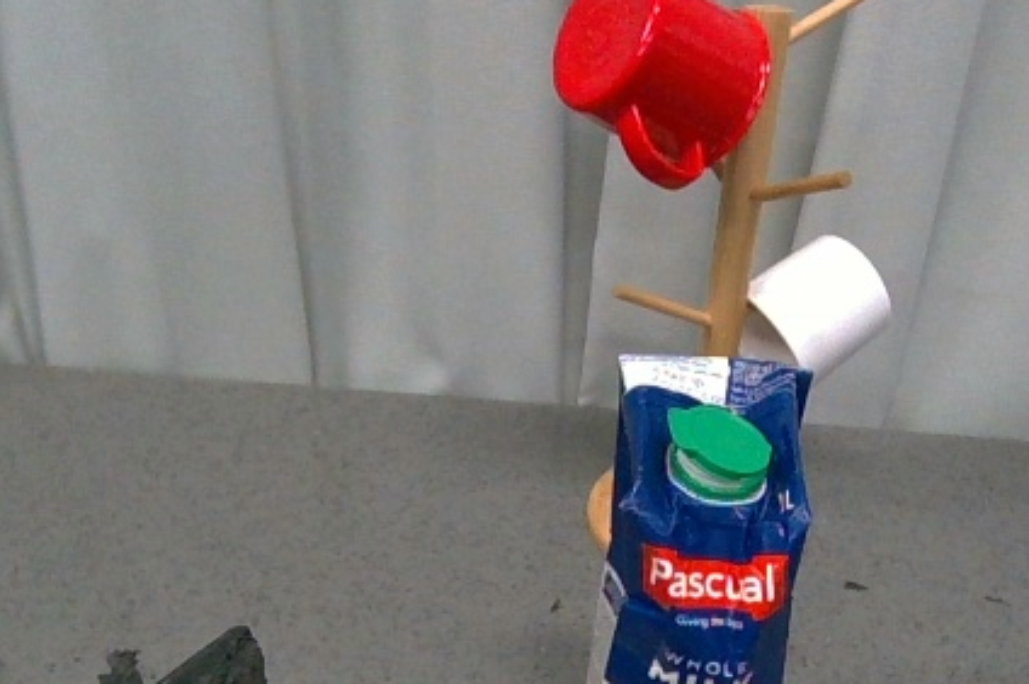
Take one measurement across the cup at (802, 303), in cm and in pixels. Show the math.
Real size ≈ 6.3 cm
Endpoints: (776, 266), (844, 361)
Apparent size = √((844 - 776)² + (361 - 266)²) = 117 px
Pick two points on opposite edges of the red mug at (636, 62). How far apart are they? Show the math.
Real size ≈ 9.2 cm
Endpoints: (564, 24), (748, 122)
Apparent size = √((748 - 564)² + (122 - 24)²) = 208 px
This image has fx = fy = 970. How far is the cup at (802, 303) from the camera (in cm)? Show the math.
Distance from the camera = focal length · real size / apparent size = 970 · 6.3 / 117 = 52.2 cm
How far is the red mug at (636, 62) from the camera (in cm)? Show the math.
Distance from the camera = focal length · real size / apparent size = 970 · 9.2 / 208 = 42.9 cm
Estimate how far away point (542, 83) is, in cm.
59.2
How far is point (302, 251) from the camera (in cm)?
67.0
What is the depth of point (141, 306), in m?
0.693
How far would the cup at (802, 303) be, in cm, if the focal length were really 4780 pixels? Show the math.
Distance from the camera = focal length · real size / apparent size = 4780 · 6.3 / 117 = 257.4 cm
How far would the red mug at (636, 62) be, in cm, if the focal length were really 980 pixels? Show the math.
Distance from the camera = focal length · real size / apparent size = 980 · 9.2 / 208 = 43.3 cm
